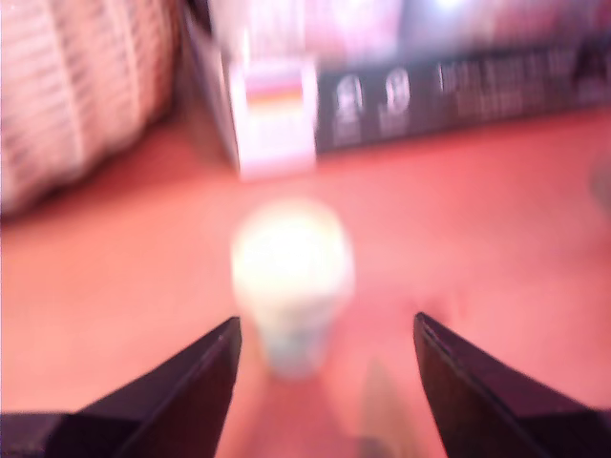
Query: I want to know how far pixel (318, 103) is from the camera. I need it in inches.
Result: 8.3 inches
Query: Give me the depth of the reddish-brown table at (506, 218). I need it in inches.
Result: 7.9 inches
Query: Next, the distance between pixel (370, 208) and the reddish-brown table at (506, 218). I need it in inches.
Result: 2.4 inches
